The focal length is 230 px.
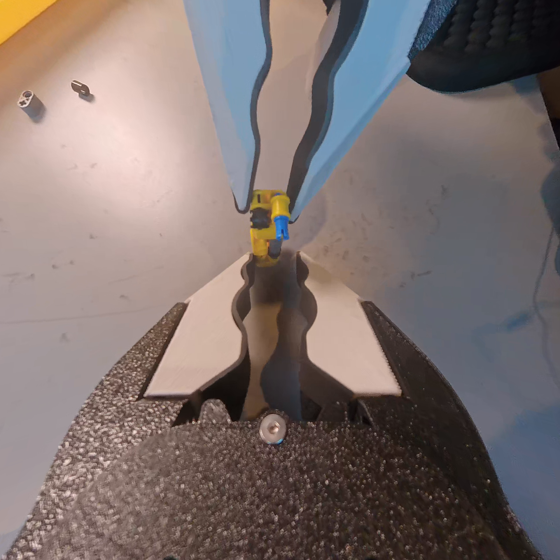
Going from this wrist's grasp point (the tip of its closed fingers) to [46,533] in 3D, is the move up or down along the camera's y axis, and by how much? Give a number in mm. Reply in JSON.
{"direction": "down", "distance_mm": 59}

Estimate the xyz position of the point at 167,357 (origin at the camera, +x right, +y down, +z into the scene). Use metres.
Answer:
(-0.035, 0.024, 0.072)

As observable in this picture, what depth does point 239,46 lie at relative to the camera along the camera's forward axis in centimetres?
6.6

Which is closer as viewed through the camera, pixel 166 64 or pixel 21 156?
pixel 21 156

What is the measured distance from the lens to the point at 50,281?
144mm

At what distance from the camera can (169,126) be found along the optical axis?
0.582ft

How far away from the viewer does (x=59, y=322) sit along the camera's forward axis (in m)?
0.139

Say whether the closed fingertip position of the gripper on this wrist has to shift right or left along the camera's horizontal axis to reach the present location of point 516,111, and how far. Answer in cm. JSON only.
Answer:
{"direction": "right", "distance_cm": 20.2}

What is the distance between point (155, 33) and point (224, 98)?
0.216m

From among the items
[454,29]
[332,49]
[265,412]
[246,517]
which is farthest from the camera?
[454,29]

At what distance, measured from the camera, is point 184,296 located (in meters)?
0.147

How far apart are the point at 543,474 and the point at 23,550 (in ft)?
0.732

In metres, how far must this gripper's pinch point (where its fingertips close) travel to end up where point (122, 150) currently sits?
0.140

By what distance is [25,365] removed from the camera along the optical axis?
132 mm

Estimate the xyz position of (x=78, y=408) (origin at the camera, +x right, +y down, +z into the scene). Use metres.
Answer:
(-0.110, 0.070, 0.128)

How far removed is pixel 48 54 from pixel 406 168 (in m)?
0.296

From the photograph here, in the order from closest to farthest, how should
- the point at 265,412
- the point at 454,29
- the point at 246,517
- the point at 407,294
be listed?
the point at 246,517 < the point at 265,412 < the point at 407,294 < the point at 454,29

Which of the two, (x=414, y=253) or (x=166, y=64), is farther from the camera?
(x=166, y=64)

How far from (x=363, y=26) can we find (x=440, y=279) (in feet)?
0.475

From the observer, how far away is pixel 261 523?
1.56 inches

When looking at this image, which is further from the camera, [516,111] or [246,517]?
[516,111]

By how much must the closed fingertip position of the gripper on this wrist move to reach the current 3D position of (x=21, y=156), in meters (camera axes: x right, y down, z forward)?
(-0.180, -0.071, 0.011)

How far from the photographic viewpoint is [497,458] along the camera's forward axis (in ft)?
0.439

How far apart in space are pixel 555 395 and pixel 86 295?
294 millimetres

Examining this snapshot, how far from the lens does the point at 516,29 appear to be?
194 millimetres

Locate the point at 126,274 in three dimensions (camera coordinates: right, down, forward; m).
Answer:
(-0.097, -0.003, 0.148)

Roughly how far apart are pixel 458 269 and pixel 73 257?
0.835 feet
